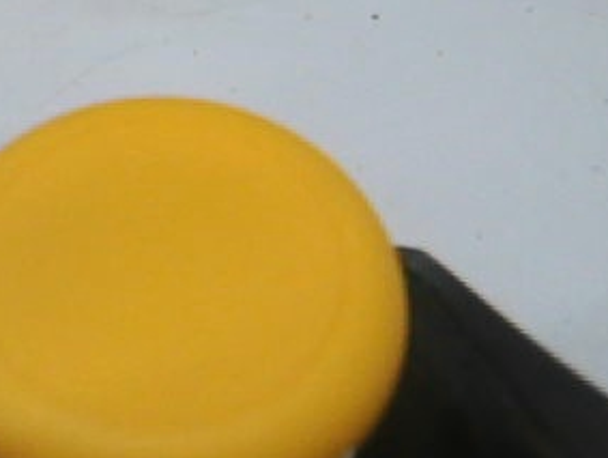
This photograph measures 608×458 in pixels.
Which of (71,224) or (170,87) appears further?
(170,87)

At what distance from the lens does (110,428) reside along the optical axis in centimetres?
7.1

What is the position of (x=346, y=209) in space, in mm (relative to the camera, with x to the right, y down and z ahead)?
(3, -2, 85)

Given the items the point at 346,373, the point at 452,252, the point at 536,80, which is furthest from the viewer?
the point at 536,80

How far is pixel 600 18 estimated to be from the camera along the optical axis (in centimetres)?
22.9

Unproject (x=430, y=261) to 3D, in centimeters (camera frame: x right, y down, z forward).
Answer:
(1.3, 0.3, 11.3)

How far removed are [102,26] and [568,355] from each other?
10.6 centimetres

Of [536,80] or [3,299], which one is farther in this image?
[536,80]

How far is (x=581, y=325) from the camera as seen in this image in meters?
0.176

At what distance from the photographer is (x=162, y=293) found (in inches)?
3.09

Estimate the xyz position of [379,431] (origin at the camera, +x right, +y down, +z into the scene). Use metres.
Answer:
(0.007, 0.020, 0.112)

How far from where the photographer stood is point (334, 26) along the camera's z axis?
217mm

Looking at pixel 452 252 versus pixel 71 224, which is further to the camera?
pixel 452 252

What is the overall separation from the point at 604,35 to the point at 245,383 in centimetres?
17.2

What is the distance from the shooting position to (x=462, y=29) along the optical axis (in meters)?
0.222

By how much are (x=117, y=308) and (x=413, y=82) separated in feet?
0.462

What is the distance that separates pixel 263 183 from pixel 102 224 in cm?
1.3

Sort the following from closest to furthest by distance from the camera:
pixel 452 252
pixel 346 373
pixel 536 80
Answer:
pixel 346 373
pixel 452 252
pixel 536 80

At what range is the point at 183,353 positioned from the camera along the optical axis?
0.247 ft

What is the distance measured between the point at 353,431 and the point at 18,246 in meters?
0.028

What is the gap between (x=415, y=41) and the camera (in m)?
0.217

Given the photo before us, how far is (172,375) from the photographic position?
0.074 meters

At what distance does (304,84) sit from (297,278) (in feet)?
0.425
